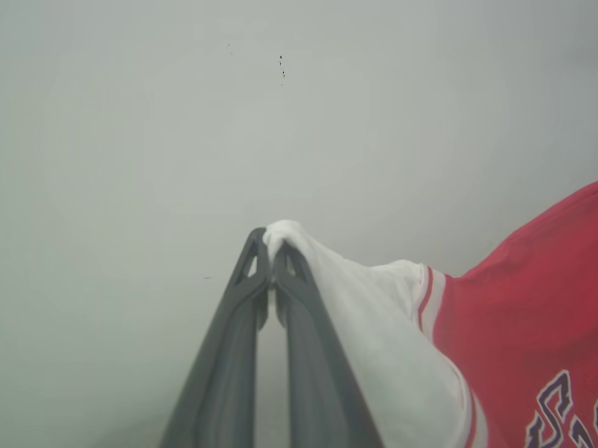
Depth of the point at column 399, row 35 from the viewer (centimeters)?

51.2 cm

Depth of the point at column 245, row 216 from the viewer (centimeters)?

57.0 cm

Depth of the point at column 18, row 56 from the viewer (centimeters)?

38.7 cm

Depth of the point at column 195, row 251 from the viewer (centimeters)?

56.8 cm

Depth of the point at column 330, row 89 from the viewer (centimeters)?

52.3 cm

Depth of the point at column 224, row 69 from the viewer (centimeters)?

46.8 cm

